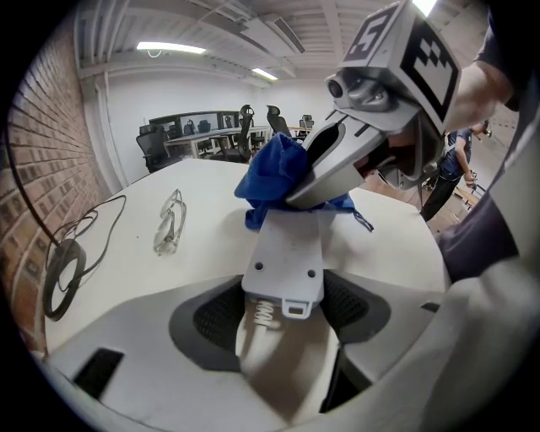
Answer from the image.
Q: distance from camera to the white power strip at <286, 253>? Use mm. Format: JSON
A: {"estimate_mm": 106}
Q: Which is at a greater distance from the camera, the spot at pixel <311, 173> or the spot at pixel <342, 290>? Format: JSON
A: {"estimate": "spot at pixel <311, 173>"}
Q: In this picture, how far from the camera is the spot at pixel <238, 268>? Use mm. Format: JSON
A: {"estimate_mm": 117}
